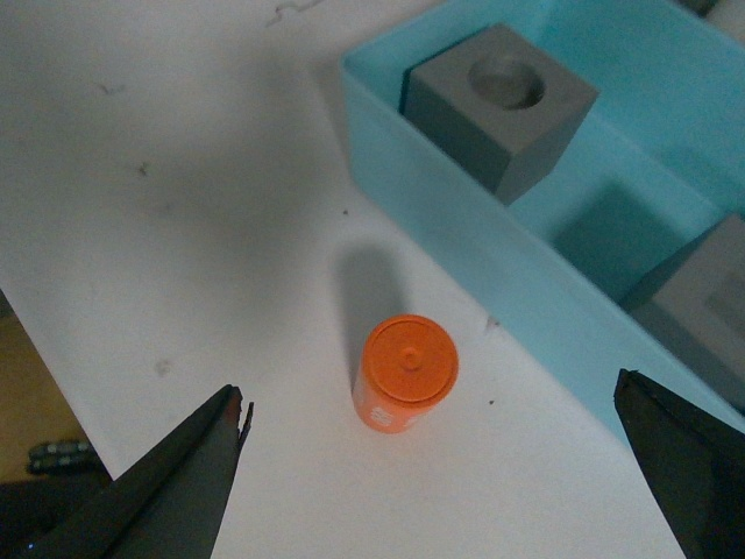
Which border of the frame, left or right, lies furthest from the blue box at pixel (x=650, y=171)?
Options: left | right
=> left
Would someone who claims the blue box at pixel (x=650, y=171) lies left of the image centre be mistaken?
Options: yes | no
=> yes
